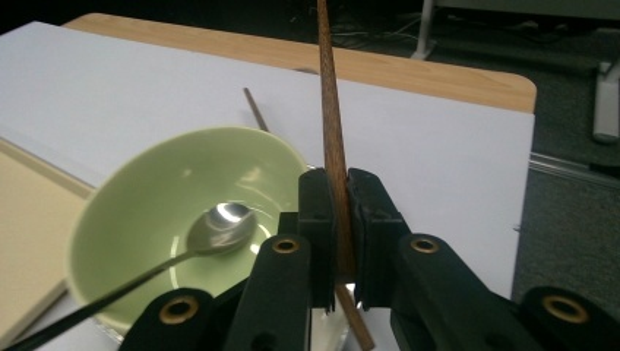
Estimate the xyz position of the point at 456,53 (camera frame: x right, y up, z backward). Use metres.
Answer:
(0.743, 0.615, -1.593)

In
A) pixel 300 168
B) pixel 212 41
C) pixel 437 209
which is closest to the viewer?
pixel 300 168

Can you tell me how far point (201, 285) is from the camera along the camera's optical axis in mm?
191

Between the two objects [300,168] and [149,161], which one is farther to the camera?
[149,161]

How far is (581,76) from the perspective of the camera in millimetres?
1381

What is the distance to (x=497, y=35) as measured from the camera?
65.68 inches

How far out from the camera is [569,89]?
1330mm

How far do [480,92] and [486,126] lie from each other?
0.275 ft

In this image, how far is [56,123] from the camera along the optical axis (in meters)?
0.35

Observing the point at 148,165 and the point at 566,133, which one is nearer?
the point at 148,165

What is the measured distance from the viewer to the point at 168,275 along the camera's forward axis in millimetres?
190

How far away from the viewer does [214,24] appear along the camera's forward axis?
148.1 centimetres

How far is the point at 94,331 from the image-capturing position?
19.0 centimetres

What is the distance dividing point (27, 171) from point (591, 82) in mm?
1846

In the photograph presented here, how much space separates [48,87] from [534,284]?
109.4 centimetres

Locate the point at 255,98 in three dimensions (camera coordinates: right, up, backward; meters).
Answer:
(-0.058, 0.081, -0.337)

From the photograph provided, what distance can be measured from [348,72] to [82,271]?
0.33 meters
